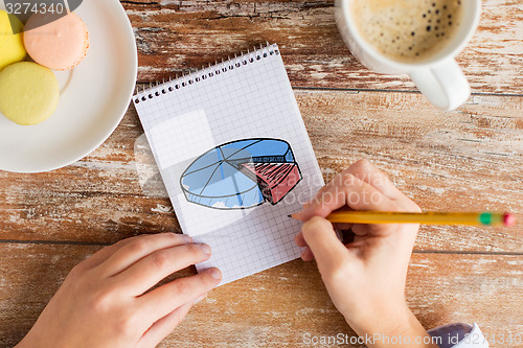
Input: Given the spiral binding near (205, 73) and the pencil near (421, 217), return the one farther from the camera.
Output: spiral binding
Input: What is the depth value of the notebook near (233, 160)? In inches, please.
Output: 18.7
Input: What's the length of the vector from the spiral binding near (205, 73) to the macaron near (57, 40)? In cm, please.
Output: 10.7
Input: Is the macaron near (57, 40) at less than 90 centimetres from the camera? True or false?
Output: true
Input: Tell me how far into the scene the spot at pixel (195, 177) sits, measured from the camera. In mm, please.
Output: 475
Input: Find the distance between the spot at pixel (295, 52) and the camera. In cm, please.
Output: 47.2
